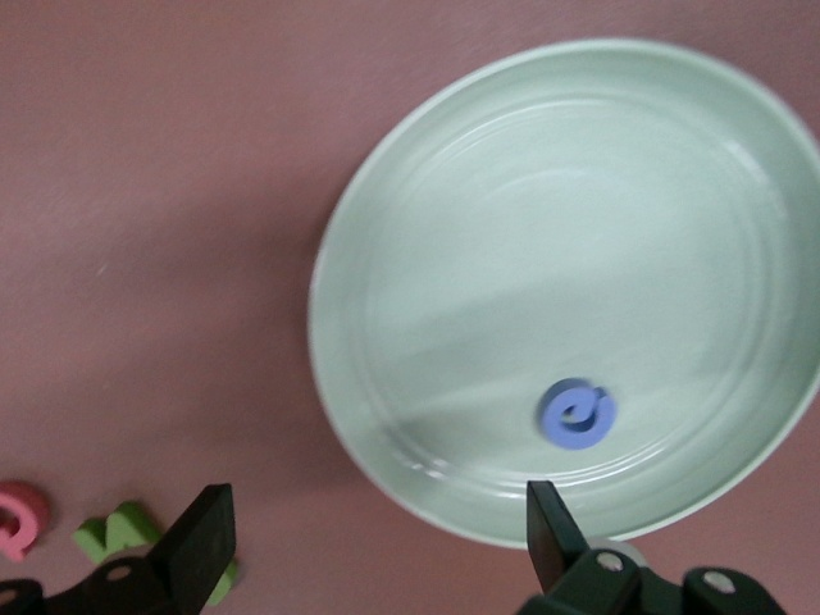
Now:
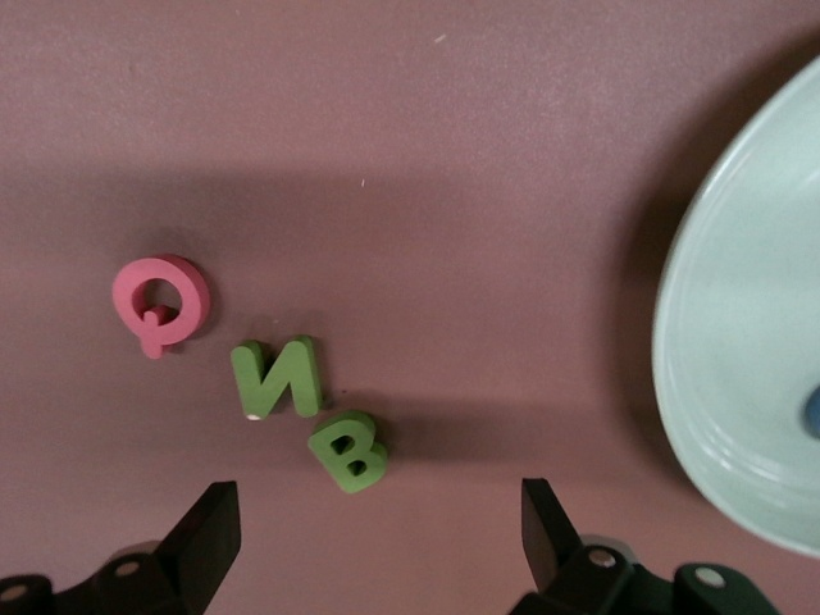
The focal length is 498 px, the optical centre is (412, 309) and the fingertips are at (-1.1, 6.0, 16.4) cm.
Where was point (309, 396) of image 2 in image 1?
[143, 545]
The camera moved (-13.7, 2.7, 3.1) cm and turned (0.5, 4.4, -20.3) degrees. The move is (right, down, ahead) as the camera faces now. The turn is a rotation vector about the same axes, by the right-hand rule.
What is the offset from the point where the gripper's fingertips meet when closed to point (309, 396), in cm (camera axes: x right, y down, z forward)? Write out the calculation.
In image 1: (143, 545)
Lens distortion: small
With the camera's turn undone = (143, 545) rotated by (-0.5, -4.4, 20.3) degrees = (20, 442)
Parallax in x = 20 − 309 = -289 px
Pixels from centre = 20 − 412 = -392 px
Depth = (focal length × move right − pixels from centre × move ahead) ÷ parallax = (498 × (-13.7) − (-392) × 3.1) ÷ (-289) = (-6822.6 − (-1215.2)) ÷ (-289) = -5607.4 ÷ (-289) = 19.4 cm
Right of the camera = (x − centre x) × depth ÷ focal length = (309 − 412) × 19.4 ÷ 498 = -4.0 cm
Down from the camera = (y − centre y) × depth ÷ focal length = (396 − 309) × 19.4 ÷ 498 = 3.4 cm
Offset = (right, down, depth) − fingertips = (-4.0, 3.4, 19.4) − (-1.1, 6.0, 16.4) = (-2.9, -2.6, 3.0) cm
Between the fingers? no
